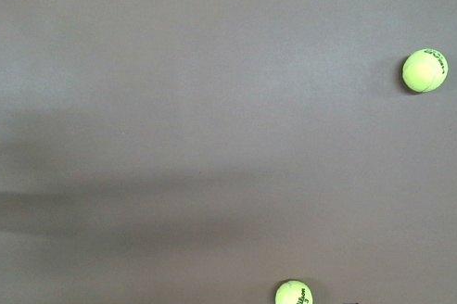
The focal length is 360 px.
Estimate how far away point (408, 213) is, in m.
0.658
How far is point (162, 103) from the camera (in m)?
0.633
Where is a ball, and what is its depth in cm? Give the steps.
Pixel: (426, 66)
Endpoints: (410, 55), (439, 84)
Apparent span = √((439 − 410)² + (84 − 55)²) = 41 px
Physical span ≈ 6.5 cm
Distance = focal length × physical span / apparent span = 360 × 6.5 / 41 = 57.1 cm
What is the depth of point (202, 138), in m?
0.642
